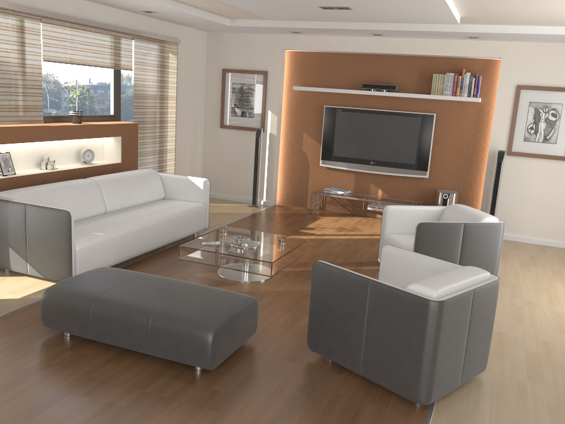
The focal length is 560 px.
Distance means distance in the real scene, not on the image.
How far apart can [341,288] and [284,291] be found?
1.52m

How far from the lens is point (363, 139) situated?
7.95 metres

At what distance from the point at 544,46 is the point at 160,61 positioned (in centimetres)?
487

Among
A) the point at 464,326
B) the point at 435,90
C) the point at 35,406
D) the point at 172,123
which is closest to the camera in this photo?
the point at 35,406

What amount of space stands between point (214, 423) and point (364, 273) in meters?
2.91

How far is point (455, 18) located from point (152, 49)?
3819mm

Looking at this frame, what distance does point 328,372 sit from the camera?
11.3 feet

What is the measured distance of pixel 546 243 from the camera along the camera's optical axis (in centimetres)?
709

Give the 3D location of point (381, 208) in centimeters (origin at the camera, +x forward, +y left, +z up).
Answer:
(771, -138, 5)

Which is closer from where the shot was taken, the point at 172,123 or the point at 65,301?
the point at 65,301

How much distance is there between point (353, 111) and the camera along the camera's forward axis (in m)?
7.93

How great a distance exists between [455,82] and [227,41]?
3375 mm

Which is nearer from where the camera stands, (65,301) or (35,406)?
(35,406)

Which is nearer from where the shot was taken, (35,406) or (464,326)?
(35,406)

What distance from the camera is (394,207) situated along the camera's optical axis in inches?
218

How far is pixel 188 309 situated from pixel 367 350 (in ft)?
3.63

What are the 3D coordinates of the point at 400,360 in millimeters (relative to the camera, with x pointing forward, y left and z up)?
(3092, -660, -833)

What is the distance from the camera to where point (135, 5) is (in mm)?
6125

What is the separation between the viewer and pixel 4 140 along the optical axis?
520 cm

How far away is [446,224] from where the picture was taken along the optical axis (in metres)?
4.90

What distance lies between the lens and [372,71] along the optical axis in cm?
784

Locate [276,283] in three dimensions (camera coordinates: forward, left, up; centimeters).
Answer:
(501, 6, -65)

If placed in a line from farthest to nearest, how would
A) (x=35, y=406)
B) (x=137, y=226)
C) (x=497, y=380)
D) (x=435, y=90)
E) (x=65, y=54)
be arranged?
(x=435, y=90) → (x=65, y=54) → (x=137, y=226) → (x=497, y=380) → (x=35, y=406)
